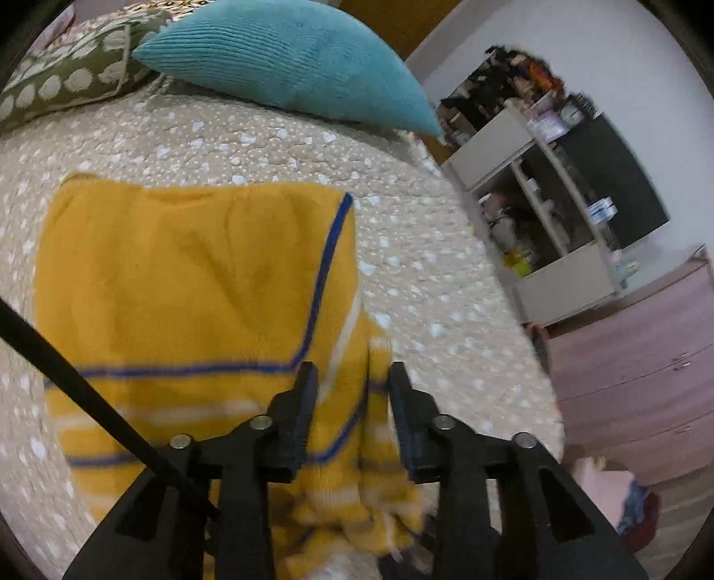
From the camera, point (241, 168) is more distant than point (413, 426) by sixteen centimetres.
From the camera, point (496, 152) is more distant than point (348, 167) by ninety-five centimetres.
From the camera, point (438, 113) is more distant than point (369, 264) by one hundred fifty centimetres.
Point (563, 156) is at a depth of one hundred fifteen centimetres.
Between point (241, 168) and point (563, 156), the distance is one hundred eighty-two centimetres.
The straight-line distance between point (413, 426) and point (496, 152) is one hundred sixty-five centimetres.
